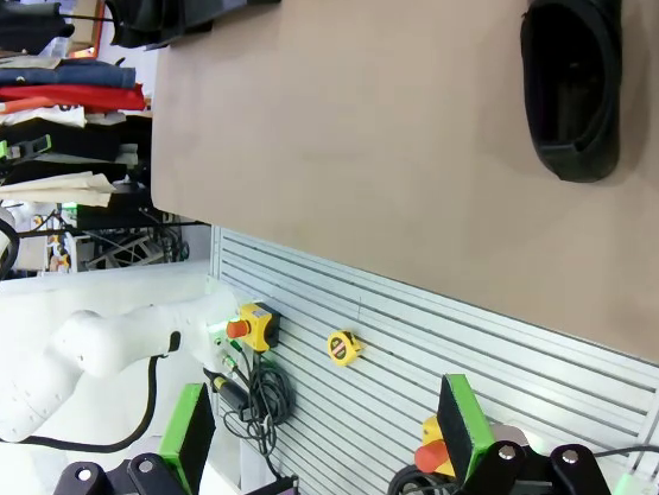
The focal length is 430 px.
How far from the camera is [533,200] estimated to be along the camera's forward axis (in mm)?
357

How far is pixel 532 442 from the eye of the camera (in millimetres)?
492

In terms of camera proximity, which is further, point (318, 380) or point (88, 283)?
point (88, 283)

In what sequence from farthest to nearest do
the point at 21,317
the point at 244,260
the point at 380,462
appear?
the point at 21,317 → the point at 244,260 → the point at 380,462

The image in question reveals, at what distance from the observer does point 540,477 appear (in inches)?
3.53

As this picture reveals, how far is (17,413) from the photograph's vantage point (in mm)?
640

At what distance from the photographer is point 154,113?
0.974 metres

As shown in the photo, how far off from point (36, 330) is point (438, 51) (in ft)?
6.012

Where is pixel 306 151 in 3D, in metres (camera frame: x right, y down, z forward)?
(-0.030, -0.131, 0.576)

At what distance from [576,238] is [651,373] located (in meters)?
0.221

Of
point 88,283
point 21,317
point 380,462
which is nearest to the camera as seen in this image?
point 380,462

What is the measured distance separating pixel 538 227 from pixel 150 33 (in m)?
0.815

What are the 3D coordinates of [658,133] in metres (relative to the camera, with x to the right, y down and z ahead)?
(0.263, -0.094, 0.265)

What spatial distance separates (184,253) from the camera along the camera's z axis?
3085 mm

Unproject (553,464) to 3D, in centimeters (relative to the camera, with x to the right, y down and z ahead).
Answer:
(5.8, 5.5, 9.0)

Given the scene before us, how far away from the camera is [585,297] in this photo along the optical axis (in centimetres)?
32.7

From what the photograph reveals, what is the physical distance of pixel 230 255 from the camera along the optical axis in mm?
1016

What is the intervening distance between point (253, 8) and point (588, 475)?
0.746 m

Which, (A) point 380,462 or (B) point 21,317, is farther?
(B) point 21,317

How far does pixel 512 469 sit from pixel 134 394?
6.404 ft

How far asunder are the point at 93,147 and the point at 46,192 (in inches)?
10.92

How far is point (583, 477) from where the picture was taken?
8.2cm

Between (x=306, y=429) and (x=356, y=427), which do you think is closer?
(x=356, y=427)
